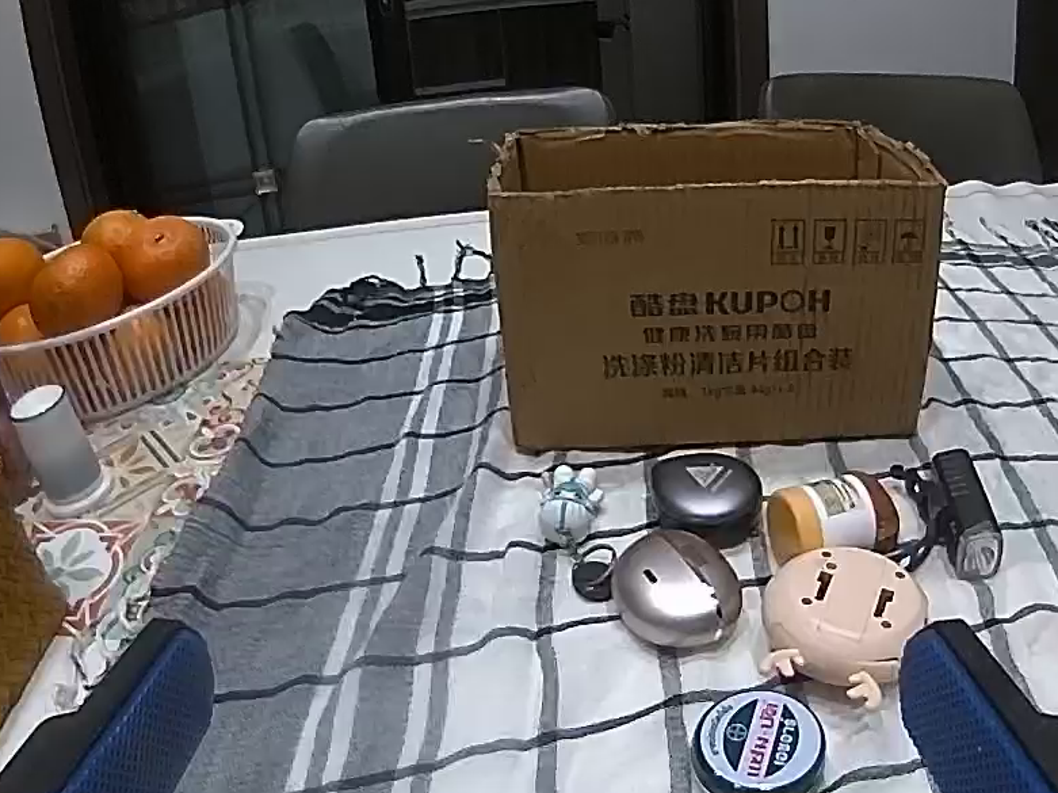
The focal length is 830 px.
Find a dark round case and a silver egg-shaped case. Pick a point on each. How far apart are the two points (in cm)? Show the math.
Dark round case: pixel (705, 492), depth: about 38.5 cm
Silver egg-shaped case: pixel (676, 588), depth: about 33.0 cm
Gap in the image plane: about 3.9 cm
Depth gap = 38.5 - 33.0 = 5.5 cm
Distance = sqrt(gap in the image plane^2 + depth gap^2) = sqrt(3.9^2 + 5.5^2) = 6.7 cm
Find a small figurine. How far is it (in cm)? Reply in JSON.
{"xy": [570, 500], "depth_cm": 39.0}
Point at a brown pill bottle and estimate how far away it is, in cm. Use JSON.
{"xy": [836, 514], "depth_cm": 34.8}
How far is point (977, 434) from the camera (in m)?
0.442
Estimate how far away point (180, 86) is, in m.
1.624
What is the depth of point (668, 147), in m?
0.510
